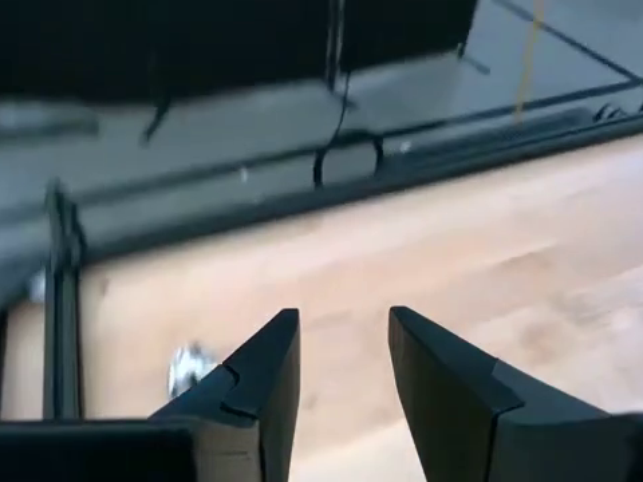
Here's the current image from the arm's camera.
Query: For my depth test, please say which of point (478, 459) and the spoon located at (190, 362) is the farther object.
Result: the spoon located at (190, 362)
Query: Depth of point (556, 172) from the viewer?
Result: 0.50 m
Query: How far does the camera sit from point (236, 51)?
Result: 2.03 m
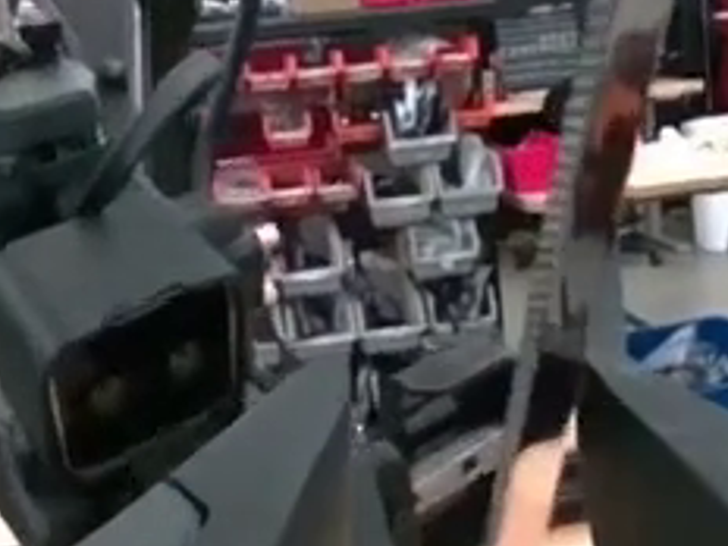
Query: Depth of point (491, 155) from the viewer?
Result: 2.20 m
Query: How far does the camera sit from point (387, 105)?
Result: 2.16 m
